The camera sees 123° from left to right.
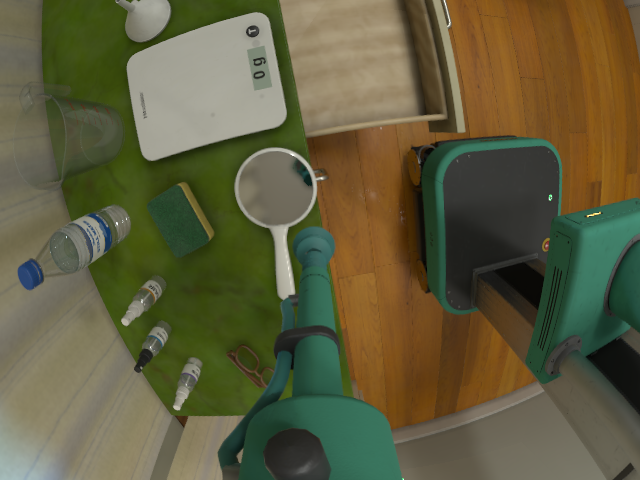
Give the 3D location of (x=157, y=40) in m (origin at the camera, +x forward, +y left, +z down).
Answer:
(0.327, 0.240, -0.295)

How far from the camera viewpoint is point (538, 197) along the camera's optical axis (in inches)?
29.73

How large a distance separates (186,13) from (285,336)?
17.96 inches

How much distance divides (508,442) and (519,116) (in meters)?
1.636

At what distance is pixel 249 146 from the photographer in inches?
15.43

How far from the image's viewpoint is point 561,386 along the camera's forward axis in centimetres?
42.5

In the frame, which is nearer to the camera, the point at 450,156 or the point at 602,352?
the point at 602,352

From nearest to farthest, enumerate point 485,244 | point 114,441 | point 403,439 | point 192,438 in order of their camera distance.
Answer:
point 114,441, point 192,438, point 485,244, point 403,439

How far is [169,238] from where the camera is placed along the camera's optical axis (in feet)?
1.307

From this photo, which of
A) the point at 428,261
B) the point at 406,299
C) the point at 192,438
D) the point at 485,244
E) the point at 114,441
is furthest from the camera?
the point at 406,299

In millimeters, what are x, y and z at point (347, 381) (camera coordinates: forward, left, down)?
(545, -54, 280)

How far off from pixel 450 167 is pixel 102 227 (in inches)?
30.37

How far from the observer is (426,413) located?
1.433 meters

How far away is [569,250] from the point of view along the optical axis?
339 millimetres

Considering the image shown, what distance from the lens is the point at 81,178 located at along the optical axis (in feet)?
1.274

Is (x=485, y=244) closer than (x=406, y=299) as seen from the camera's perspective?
Yes

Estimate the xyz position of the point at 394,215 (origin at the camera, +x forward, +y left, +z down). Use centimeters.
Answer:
(103.3, -26.4, -8.7)

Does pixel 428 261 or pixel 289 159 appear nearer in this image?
pixel 289 159

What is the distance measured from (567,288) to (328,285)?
0.430 meters

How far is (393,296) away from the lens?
1.146 meters

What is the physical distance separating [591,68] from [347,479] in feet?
5.613

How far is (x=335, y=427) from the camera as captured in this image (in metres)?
0.060

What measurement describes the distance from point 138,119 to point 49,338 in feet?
1.281
